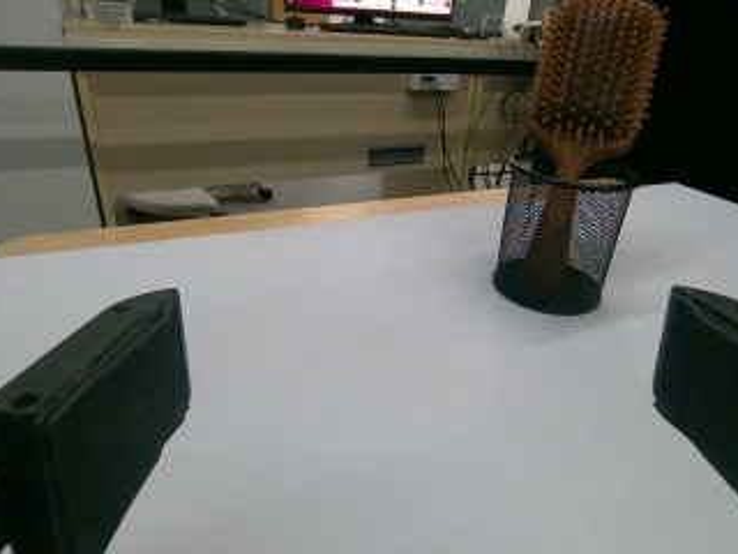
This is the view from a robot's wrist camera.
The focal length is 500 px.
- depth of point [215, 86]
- 132.5 cm
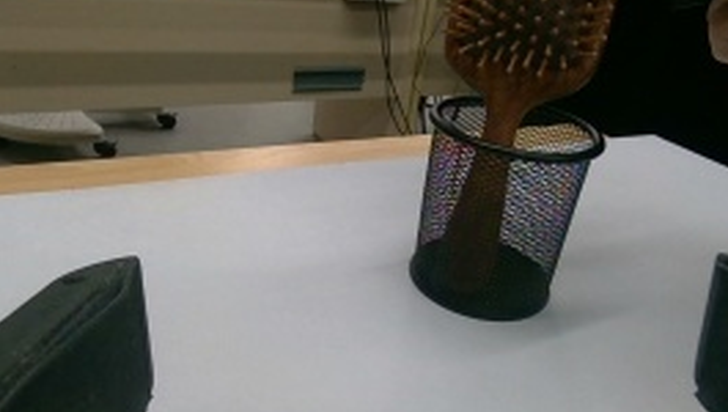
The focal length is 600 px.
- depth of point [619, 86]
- 133.3 cm
